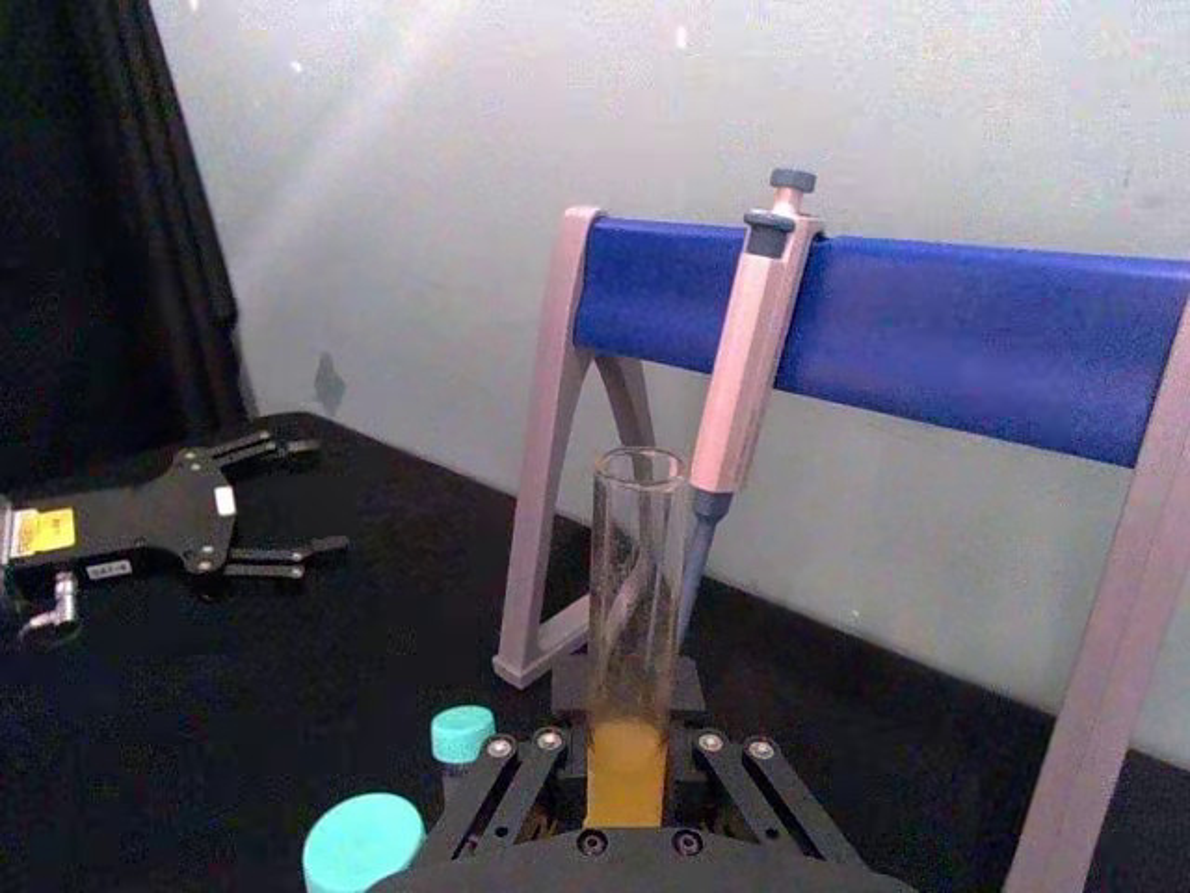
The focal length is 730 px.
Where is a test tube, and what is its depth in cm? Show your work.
Pixel: (638, 529)
Edges: (591, 635), (676, 639)
Size in pixels = √((676 − 591)² + (639 − 635)²) = 85 px
Actual size ≈ 1.5 cm
Depth = focal length × actual size / size in pixels = 730 × 1.5 / 85 = 12.9 cm
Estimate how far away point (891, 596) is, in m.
0.46
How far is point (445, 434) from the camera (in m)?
0.73
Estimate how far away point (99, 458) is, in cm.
90.2
